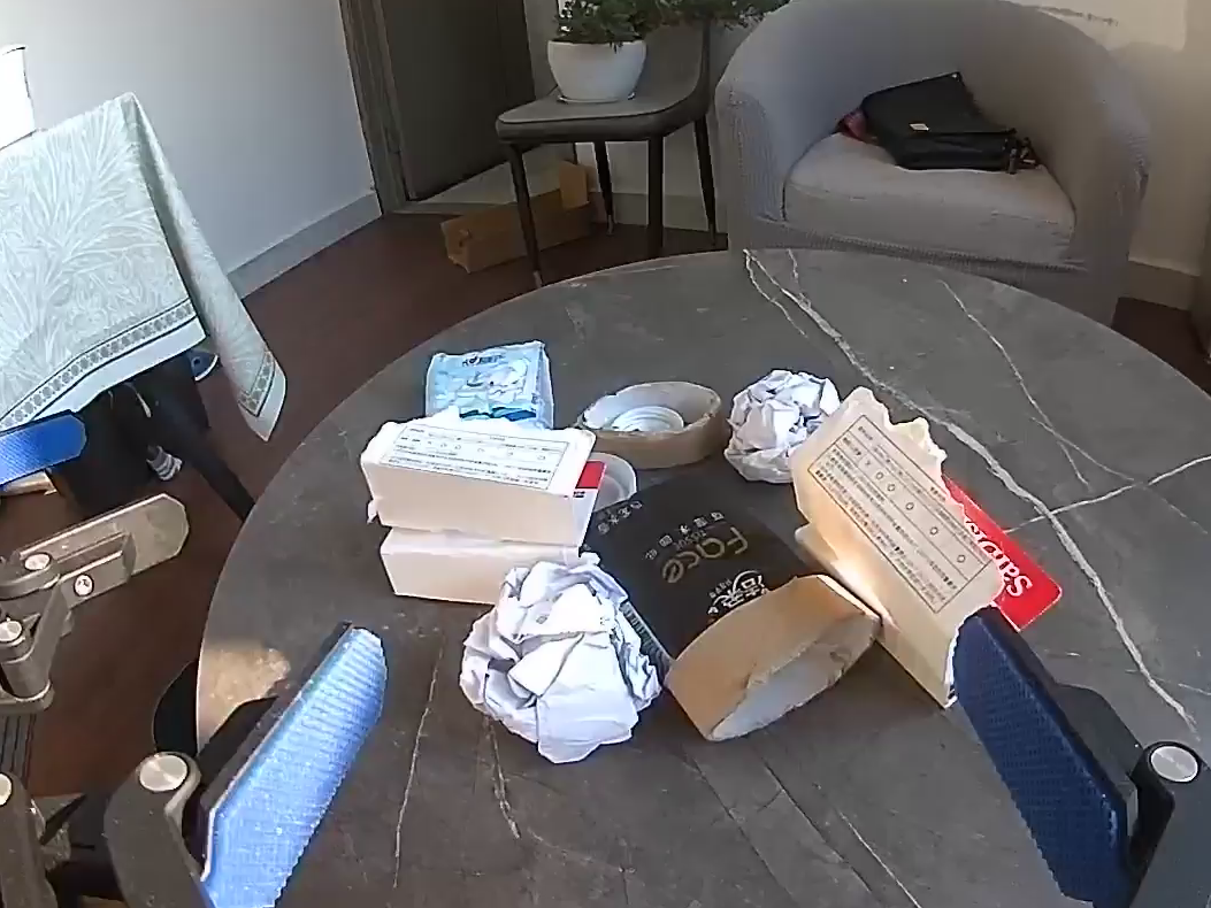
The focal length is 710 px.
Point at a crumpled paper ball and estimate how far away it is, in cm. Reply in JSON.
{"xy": [561, 659], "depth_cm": 18.0}
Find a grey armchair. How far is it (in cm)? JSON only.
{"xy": [922, 200], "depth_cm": 100.2}
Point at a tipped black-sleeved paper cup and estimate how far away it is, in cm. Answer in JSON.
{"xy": [740, 618], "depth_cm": 18.5}
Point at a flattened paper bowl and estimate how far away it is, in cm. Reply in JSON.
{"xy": [653, 423], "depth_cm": 30.3}
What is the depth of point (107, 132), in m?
0.495
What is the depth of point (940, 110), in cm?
120.8
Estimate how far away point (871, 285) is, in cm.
41.4
